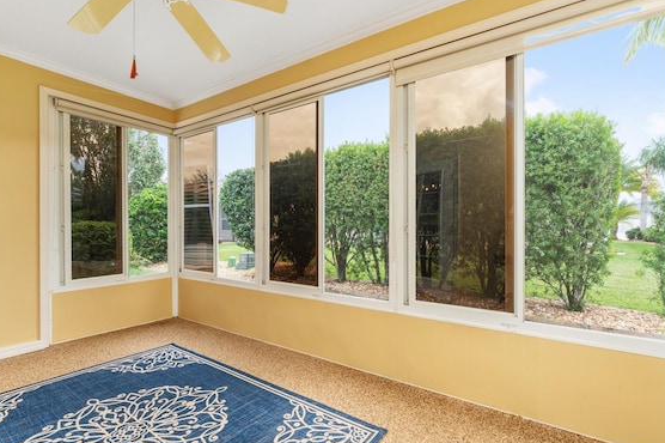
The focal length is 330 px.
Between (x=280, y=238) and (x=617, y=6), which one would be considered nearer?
(x=617, y=6)

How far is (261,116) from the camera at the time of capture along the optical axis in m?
3.66

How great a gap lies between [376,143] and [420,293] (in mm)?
1300

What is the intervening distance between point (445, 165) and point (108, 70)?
142 inches

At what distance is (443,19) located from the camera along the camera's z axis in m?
2.38

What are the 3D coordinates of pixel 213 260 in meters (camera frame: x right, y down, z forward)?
(-1.47, 0.49, 4.19)

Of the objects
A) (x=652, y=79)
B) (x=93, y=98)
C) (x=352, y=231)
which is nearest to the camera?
(x=652, y=79)

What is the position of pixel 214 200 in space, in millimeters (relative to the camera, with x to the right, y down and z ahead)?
(-1450, -253, 4206)

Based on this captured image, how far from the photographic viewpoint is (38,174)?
3417 millimetres

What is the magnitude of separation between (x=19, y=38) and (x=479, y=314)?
4.45 meters

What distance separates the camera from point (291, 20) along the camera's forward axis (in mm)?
2701

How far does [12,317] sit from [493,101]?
179 inches

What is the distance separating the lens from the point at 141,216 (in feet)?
14.1

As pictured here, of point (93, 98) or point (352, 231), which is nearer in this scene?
point (352, 231)

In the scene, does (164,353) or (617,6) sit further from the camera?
(164,353)

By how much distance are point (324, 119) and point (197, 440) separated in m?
2.63

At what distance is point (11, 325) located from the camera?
10.6ft

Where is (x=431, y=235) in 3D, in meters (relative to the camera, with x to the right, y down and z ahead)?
(0.77, 0.11, 2.50)

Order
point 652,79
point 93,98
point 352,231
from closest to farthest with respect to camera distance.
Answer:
point 652,79
point 352,231
point 93,98

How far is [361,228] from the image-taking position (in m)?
2.91

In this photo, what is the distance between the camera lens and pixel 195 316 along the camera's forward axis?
433 cm

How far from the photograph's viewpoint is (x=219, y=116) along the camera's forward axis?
4072mm

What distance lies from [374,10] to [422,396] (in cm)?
289
